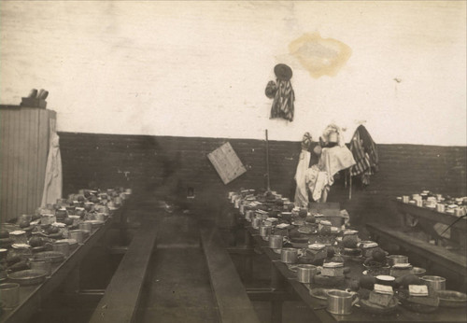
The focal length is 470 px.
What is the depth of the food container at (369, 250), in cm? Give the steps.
Edge pixels: (362, 247), (378, 247)
Physical size ≈ 12.5 cm
Size in the image = 378 - 362 = 16 px
Depth = focal length · physical size / size in the image = 470 · 12.5 / 16 = 367.2 cm
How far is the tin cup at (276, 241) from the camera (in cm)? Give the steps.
Edge pixels: (268, 241), (283, 241)
Physical size ≈ 11.9 cm
Size in the image = 283 - 268 = 15 px
Depth = focal length · physical size / size in the image = 470 · 11.9 / 15 = 372.9 cm
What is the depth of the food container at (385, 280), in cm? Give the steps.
Edge pixels: (374, 278), (395, 281)
Physical size ≈ 11.4 cm
Size in the image = √((395 - 374)² + (281 - 278)²) = 21 px
Depth = focal length · physical size / size in the image = 470 · 11.4 / 21 = 255.1 cm
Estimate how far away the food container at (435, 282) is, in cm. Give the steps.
Edge pixels: (421, 278), (446, 279)
Physical size ≈ 13.5 cm
Size in the image = √((446 - 421)² + (279 - 278)²) = 25 px
Depth = focal length · physical size / size in the image = 470 · 13.5 / 25 = 253.8 cm
